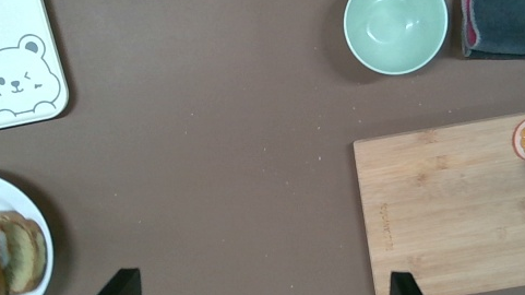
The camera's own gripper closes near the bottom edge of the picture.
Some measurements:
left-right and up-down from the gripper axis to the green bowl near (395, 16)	13.6 cm to the right, 15.4 cm up.
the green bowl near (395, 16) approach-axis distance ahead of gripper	37.6 cm.
